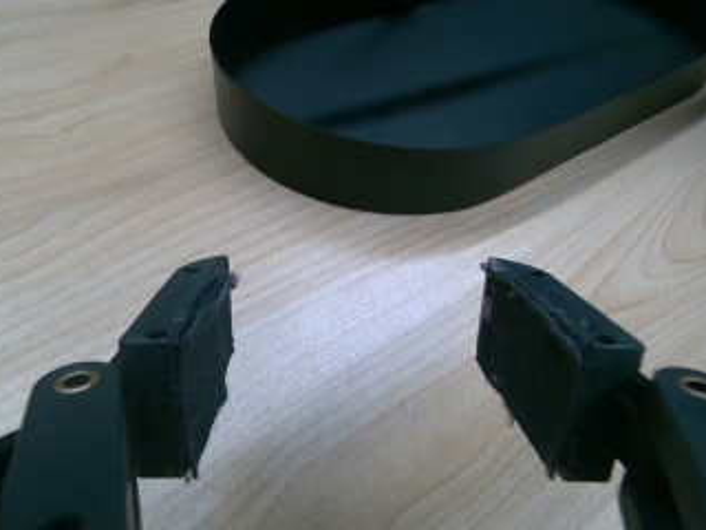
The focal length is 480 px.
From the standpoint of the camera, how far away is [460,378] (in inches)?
5.56

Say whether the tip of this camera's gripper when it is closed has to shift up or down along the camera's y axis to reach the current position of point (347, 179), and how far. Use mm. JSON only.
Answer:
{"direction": "up", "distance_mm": 37}

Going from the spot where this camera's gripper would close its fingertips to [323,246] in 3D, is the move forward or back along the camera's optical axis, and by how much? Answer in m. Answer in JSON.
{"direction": "forward", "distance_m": 0.052}

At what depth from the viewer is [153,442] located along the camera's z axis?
70 millimetres

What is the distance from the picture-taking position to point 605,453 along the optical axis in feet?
0.246

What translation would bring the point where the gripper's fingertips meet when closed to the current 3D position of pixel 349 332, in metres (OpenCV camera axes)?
(-0.001, 0.013, 0.032)

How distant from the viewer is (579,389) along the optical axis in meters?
0.072

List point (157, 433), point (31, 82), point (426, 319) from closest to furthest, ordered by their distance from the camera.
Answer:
point (157, 433) < point (426, 319) < point (31, 82)

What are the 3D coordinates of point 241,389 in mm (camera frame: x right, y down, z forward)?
(-31, 34, 129)

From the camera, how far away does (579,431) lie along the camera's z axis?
0.242ft

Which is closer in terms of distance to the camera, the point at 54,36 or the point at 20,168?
the point at 20,168

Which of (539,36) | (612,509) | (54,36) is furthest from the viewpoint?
(539,36)

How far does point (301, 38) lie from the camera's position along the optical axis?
0.820 feet

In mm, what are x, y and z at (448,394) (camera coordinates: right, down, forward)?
(27, 36, 138)

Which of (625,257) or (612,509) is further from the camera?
(625,257)

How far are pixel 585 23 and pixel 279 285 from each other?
10.63 inches

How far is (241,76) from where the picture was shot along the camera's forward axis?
8.73 inches

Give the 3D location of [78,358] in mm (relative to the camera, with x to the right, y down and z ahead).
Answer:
(-77, 26, 127)

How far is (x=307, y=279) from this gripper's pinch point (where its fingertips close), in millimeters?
44

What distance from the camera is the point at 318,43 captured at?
250 mm

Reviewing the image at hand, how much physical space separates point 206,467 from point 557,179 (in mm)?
172

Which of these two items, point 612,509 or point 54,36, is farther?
point 54,36

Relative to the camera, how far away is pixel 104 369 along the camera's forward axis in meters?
0.065

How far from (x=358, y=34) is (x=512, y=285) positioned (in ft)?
0.708

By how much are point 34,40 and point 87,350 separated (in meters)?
0.187

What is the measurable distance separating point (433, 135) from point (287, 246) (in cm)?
9.1

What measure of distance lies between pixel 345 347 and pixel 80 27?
22.6 cm
